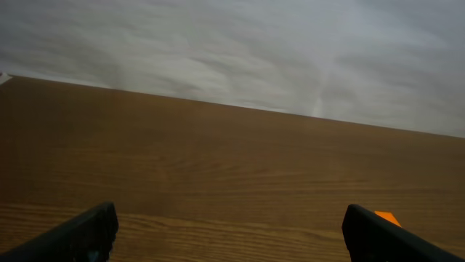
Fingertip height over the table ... 7 inches
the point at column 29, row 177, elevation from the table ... 0 inches
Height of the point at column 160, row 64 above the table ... 3 inches
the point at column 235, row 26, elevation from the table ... 8 inches
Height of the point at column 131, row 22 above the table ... 7 inches
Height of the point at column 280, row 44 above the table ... 7 inches
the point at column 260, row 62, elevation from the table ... 5 inches
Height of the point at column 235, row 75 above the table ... 3 inches
